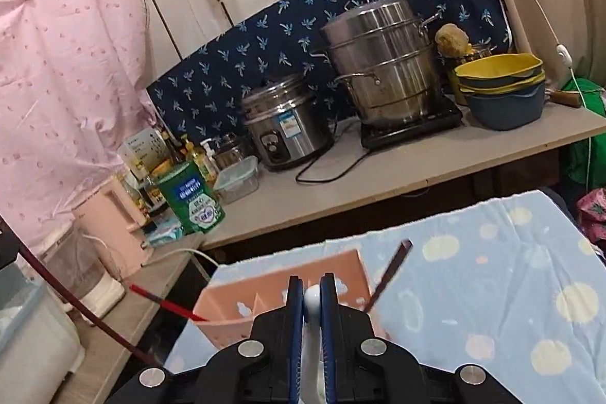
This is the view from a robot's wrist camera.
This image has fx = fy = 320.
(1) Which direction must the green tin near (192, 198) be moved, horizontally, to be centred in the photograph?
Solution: right
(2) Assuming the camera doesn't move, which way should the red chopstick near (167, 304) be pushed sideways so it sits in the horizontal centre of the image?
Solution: right
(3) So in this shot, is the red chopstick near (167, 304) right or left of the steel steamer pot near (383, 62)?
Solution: left
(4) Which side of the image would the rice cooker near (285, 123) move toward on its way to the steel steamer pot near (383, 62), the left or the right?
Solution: right
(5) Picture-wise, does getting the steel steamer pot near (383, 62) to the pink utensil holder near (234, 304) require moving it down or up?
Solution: down
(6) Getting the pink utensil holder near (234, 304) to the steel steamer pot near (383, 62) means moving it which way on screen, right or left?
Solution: right
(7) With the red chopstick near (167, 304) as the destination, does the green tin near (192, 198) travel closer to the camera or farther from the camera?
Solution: closer
